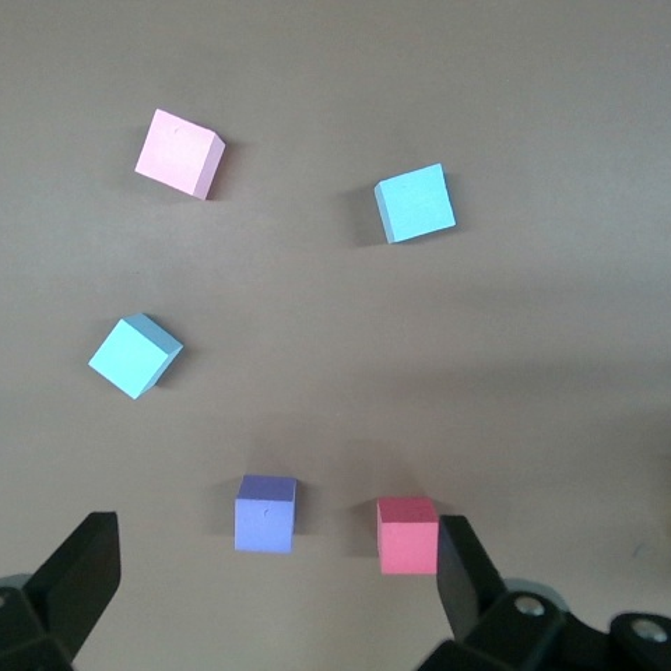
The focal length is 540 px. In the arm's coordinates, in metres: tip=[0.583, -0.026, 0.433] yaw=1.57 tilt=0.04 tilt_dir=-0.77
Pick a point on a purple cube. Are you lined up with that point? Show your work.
Purple cube: pixel (266, 499)
Where the gripper would land: (314, 350)
Gap right in the picture: about -0.053 m
Gap up in the picture: about -0.152 m
Picture right, in the arm's axes = (cos(yaw), sin(yaw)) = (cos(1.57), sin(1.57)) = (0.001, 1.000)
Picture up, in the arm's axes = (-sin(yaw), cos(yaw)) = (-1.000, 0.001)
Move = gap right * picture right + gap up * picture up = -0.053 * (0.001, 1.000) + (-0.152) * (-1.000, 0.001) = (0.152, -0.053) m
New position = tip + move = (0.583, -0.026) + (0.152, -0.053) = (0.735, -0.079) m
Length of the move = sqrt(0.152^2 + (-0.053)^2) = 0.161 m
Lined up (within 0.02 m)? 0.161 >= 0.02, so no
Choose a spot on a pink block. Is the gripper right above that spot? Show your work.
Pink block: pixel (182, 153)
Where the gripper would land: (314, 350)
Gap right in the picture: about -0.120 m
Gap up in the picture: about 0.201 m
Picture right, in the arm's axes = (cos(yaw), sin(yaw)) = (cos(1.57), sin(1.57)) = (0.001, 1.000)
Picture up, in the arm's axes = (-sin(yaw), cos(yaw)) = (-1.000, 0.001)
Move = gap right * picture right + gap up * picture up = -0.120 * (0.001, 1.000) + 0.201 * (-1.000, 0.001) = (-0.201, -0.120) m
New position = tip + move = (0.583, -0.026) + (-0.201, -0.120) = (0.382, -0.146) m
Length of the move = sqrt((-0.201)^2 + (-0.120)^2) = 0.234 m
Lined up (within 0.02 m)? 0.234 >= 0.02, so no
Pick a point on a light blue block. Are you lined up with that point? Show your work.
Light blue block: pixel (137, 350)
Where the gripper would land: (314, 350)
Gap right in the picture: about -0.177 m
Gap up in the picture: about 0.011 m
Picture right, in the arm's axes = (cos(yaw), sin(yaw)) = (cos(1.57), sin(1.57)) = (0.001, 1.000)
Picture up, in the arm's axes = (-sin(yaw), cos(yaw)) = (-1.000, 0.001)
Move = gap right * picture right + gap up * picture up = -0.177 * (0.001, 1.000) + 0.011 * (-1.000, 0.001) = (-0.011, -0.177) m
New position = tip + move = (0.583, -0.026) + (-0.011, -0.177) = (0.572, -0.203) m
Length of the move = sqrt((-0.011)^2 + (-0.177)^2) = 0.177 m
Lined up (within 0.02 m)? 0.177 >= 0.02, so no
